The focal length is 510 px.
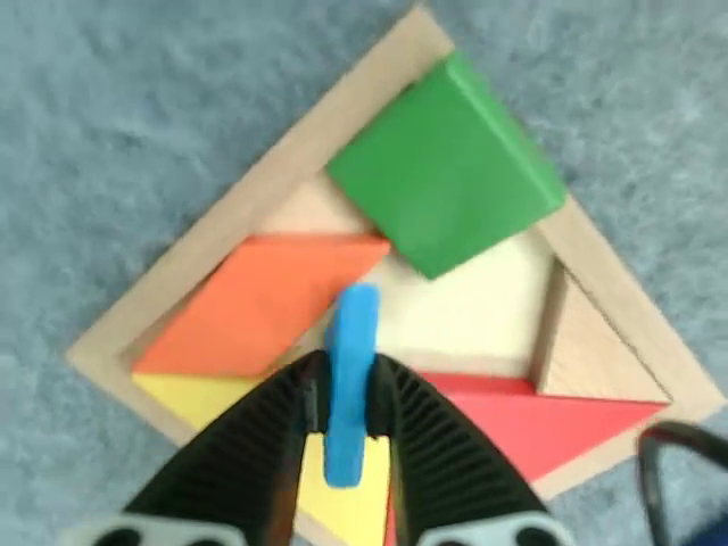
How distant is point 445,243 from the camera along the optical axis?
0.354 feet

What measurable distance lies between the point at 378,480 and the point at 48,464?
4.02 inches

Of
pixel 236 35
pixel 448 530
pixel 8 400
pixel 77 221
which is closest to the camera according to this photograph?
pixel 448 530

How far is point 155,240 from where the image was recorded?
0.12 meters

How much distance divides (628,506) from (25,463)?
7.36 inches

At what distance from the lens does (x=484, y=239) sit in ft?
0.34

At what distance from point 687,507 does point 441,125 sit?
14.8 cm

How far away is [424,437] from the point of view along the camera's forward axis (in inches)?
3.78

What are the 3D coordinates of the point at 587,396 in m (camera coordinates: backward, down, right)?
(-0.130, 0.031, 0.053)

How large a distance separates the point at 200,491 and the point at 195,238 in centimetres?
5.4

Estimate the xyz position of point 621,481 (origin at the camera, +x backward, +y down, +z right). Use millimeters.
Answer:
(-155, 63, 74)

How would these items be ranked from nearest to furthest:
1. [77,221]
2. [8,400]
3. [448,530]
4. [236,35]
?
[448,530]
[236,35]
[77,221]
[8,400]

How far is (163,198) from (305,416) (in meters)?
0.06

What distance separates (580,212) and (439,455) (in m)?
0.06

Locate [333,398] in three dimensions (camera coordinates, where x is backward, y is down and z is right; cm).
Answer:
(-11.7, 2.8, -1.0)

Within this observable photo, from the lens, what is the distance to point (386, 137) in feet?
0.32

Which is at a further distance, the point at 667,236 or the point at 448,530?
the point at 667,236

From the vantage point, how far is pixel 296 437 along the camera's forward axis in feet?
0.32

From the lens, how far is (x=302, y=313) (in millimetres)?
121

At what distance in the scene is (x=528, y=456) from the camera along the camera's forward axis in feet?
0.46

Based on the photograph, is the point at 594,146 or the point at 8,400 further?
the point at 8,400

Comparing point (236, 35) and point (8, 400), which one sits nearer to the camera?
point (236, 35)

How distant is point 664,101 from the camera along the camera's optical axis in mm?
105
